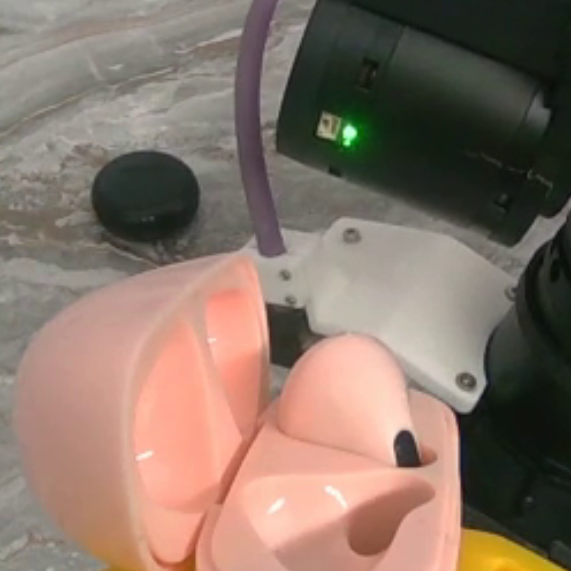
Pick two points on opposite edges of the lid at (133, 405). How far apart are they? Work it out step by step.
Real size ≈ 2.6 cm
Endpoints: (69, 538), (205, 258)
Size in the image = √((205 − 69)² + (538 − 258)²) = 311 px
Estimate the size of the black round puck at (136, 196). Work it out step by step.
Real size ≈ 4.9 cm
Endpoints: (90, 196), (199, 196)
Size in the image = 199 − 90 = 109 px
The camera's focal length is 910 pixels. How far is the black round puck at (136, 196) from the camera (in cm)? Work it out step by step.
Distance = focal length × real size ÷ size in the image = 910 × 4.9 ÷ 109 = 40.9 cm
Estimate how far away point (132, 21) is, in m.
0.53
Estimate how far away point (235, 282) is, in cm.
8.4
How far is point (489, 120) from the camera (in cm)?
17.2
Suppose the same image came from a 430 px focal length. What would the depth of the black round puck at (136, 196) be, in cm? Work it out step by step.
Distance = focal length × real size ÷ size in the image = 430 × 4.9 ÷ 109 = 19.3 cm
